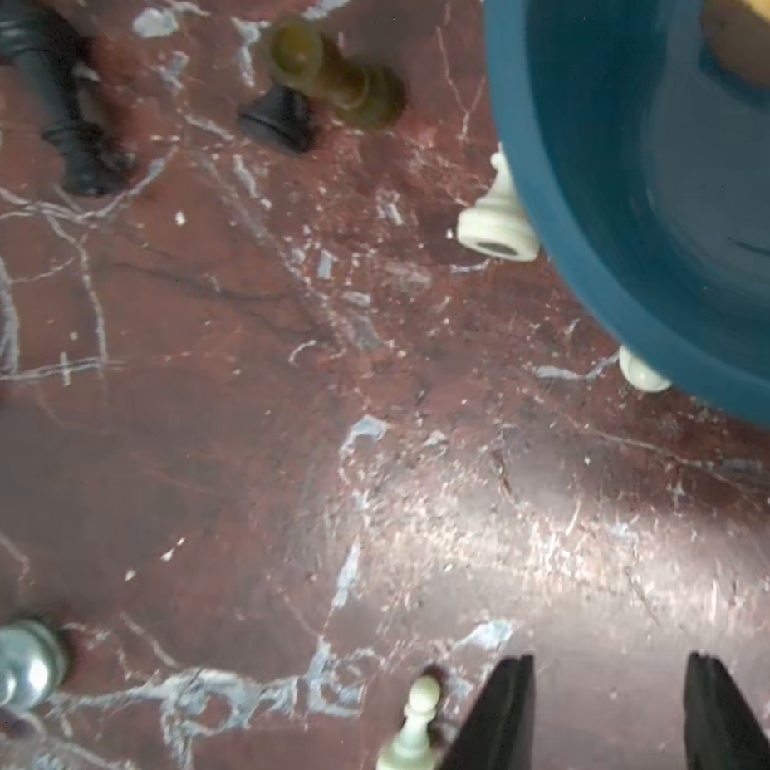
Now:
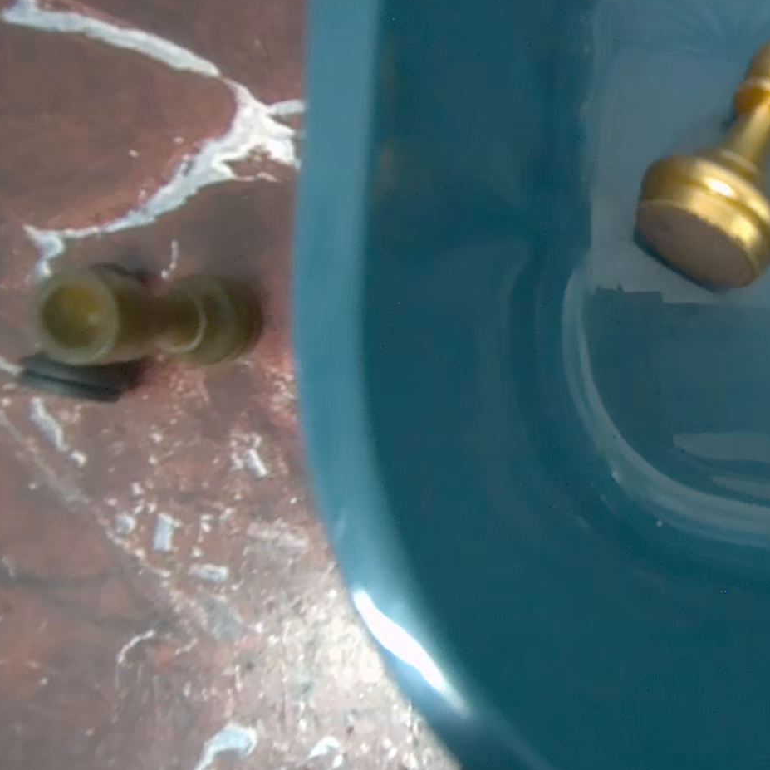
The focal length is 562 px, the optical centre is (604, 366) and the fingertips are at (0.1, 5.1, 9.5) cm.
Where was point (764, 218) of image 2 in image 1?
out of view
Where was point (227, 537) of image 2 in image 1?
[370, 271]
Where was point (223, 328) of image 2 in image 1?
[378, 96]
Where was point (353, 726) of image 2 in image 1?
[456, 425]
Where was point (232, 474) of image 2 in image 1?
[376, 222]
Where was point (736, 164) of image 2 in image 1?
out of view
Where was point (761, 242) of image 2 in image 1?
out of view
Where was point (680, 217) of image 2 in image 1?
[737, 9]
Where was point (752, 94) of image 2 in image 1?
out of view
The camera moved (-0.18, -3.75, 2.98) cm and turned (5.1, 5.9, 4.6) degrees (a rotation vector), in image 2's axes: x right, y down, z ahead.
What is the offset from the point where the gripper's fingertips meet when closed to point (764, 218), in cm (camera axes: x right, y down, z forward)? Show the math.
Match in image 1: out of view, so can't triangulate
Estimated depth ≈ 9.0 cm
Right of the camera ≈ 2.6 cm
Down from the camera ≈ -2.2 cm
Offset = (right, down, depth) − fingertips = (2.6, -2.2, 9.0) − (0.1, 5.1, 9.5) = (2.5, -7.3, -0.5) cm
Between the fingers? no
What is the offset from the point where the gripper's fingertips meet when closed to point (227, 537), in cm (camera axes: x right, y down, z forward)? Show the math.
Match in image 1: (370, 271)
Lens distortion: small, but non-square pixels can throw off triangulation
Estimated depth ≈ 11.5 cm
Right of the camera ≈ -7.7 cm
Down from the camera ≈ 3.3 cm
Offset = (right, down, depth) − fingertips = (-7.7, 3.3, 11.5) − (0.1, 5.1, 9.5) = (-7.8, -1.8, 2.0) cm
Between the fingers? no
